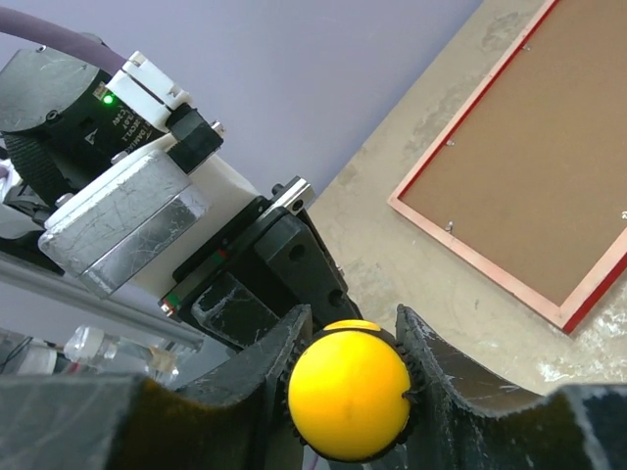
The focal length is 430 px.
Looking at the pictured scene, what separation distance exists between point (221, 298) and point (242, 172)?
2.152 ft

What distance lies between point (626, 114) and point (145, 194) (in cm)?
50.8

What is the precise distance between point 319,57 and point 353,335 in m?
0.737

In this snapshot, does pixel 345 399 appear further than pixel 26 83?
No

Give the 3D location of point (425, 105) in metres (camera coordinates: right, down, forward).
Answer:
(0.196, -0.226, 0.726)

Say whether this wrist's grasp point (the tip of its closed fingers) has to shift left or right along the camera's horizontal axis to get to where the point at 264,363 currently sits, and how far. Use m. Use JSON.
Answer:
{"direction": "left", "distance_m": 0.025}

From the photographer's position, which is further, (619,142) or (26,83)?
(619,142)

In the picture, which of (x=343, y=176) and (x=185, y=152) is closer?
(x=185, y=152)

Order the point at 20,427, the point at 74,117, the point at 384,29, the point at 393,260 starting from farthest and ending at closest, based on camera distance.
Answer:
the point at 384,29, the point at 393,260, the point at 74,117, the point at 20,427

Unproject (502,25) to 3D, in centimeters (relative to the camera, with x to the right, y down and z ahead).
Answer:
(31.5, -35.0, 67.9)

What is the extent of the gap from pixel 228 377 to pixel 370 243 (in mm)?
590

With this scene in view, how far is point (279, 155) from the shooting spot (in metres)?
0.805

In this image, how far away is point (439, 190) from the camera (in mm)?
590

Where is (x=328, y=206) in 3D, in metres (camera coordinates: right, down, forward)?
(0.031, -0.054, 0.800)

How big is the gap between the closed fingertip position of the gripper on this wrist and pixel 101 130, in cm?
12.9

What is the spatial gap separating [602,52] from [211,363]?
0.796 metres

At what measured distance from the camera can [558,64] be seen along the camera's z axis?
1.750 feet

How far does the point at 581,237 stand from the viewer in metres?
0.403

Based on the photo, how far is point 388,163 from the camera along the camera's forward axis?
28.57 inches

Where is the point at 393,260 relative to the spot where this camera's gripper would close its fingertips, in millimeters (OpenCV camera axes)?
(101, 9, 456)

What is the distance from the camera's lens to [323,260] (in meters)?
0.184

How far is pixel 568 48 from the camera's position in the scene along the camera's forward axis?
0.535 metres

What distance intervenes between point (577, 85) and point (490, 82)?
138 mm

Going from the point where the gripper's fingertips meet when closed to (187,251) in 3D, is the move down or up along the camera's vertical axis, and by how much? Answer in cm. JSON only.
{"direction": "up", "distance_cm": 2.2}

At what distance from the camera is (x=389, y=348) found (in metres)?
0.081

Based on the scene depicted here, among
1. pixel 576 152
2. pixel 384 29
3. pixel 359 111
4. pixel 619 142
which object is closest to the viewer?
pixel 619 142

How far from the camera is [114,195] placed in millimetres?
124
